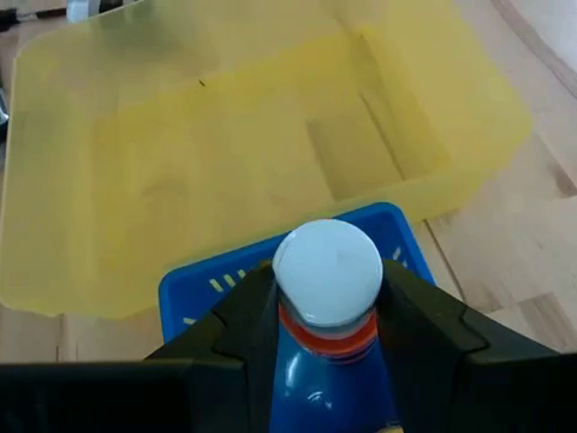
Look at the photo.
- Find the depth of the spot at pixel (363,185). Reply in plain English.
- Its depth is about 9.5 inches.
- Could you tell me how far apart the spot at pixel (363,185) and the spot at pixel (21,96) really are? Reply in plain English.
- I'd say 8.5 inches.
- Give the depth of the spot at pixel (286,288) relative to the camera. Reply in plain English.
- Depth: 3.8 inches.
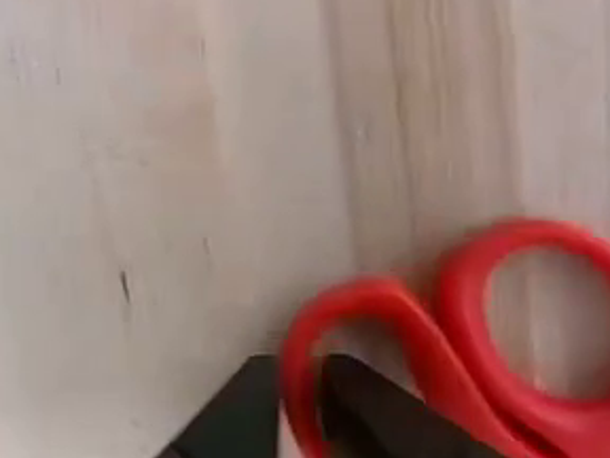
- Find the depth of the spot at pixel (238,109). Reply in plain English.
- Its depth is about 3.3 inches.
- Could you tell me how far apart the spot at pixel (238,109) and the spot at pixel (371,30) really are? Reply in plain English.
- I'd say 0.7 inches.
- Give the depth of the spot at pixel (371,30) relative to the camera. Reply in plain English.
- Depth: 3.2 inches.
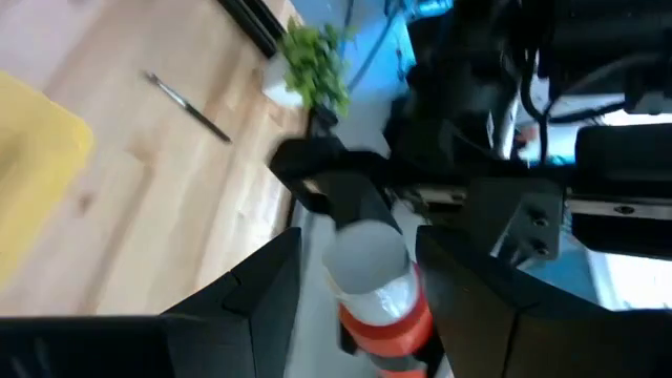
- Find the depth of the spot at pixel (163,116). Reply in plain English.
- Its depth is about 16.1 inches.
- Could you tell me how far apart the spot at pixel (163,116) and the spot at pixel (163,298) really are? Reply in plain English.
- I'd say 8.3 inches.
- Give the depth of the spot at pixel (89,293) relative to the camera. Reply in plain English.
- Depth: 12.3 inches.
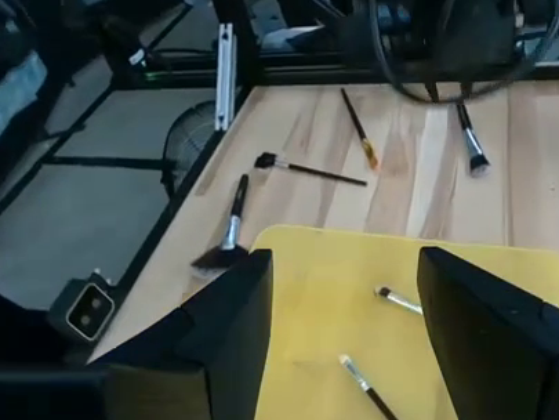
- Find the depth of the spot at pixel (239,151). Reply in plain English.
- Its depth is about 24.0 inches.
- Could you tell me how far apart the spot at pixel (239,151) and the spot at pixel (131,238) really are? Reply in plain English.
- I'd say 52.6 inches.
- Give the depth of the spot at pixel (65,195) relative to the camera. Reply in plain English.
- Depth: 84.2 inches.
